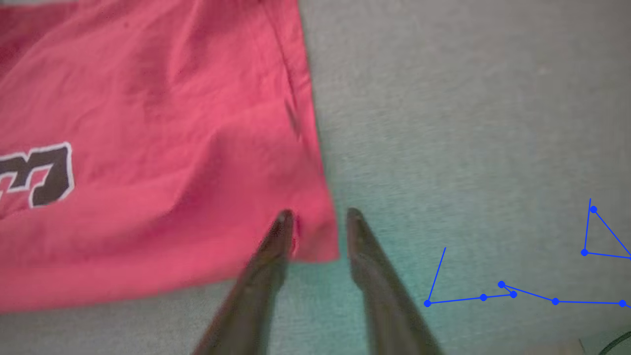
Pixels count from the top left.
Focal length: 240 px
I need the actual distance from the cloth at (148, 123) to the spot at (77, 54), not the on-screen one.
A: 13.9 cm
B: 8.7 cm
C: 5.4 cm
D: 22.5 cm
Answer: B
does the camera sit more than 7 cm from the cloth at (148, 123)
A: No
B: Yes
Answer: B
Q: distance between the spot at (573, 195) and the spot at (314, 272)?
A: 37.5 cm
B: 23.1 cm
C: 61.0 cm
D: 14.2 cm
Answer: D
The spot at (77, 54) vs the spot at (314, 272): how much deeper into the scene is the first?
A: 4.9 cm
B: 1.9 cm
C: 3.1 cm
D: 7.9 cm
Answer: C
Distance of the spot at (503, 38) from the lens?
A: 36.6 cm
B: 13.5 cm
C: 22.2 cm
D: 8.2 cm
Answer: B
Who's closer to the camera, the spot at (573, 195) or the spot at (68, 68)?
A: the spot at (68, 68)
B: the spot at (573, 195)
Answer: B
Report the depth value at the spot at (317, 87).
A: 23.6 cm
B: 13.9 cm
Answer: B
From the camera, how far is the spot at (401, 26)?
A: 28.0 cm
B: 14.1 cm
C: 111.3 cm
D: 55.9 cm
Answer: B
